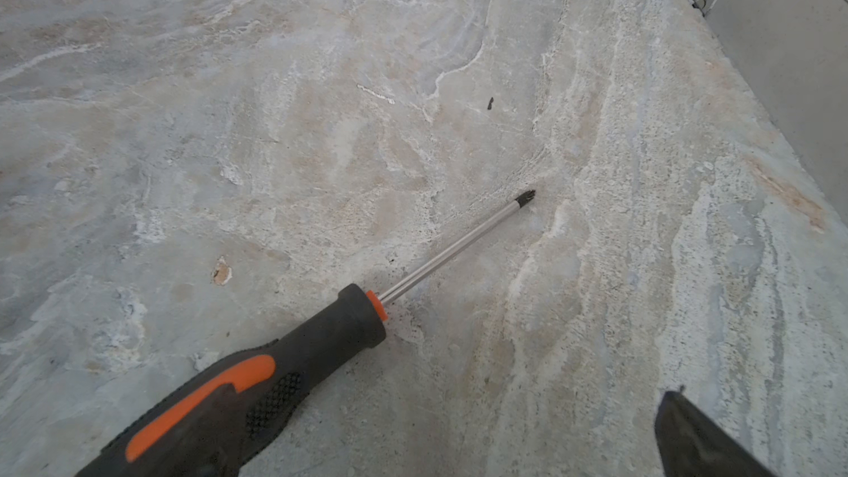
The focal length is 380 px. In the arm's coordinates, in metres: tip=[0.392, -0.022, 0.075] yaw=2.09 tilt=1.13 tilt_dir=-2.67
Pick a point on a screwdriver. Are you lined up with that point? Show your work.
Screwdriver: pixel (171, 463)
Going straight down, the gripper lands at: (444, 436)
Error right in the image ≈ -0.055 m
Error up in the image ≈ -0.012 m
Image right, in the arm's axes = (cos(yaw), sin(yaw)) = (cos(2.09), sin(2.09)) = (-0.496, 0.868)
Image up, in the arm's axes = (-sin(yaw), cos(yaw)) = (-0.868, -0.496)
Move = error right · image right + error up · image up = -0.055 · (-0.496, 0.868) + (-0.012) · (-0.868, -0.496) = (0.038, -0.042) m
New position = tip + move = (0.392, -0.022) + (0.038, -0.042) = (0.430, -0.064) m
Length of the move = √(0.038² + (-0.042)²) = 0.057 m
Lined up (within 0.02 m)? 0.057 ≥ 0.02, so no
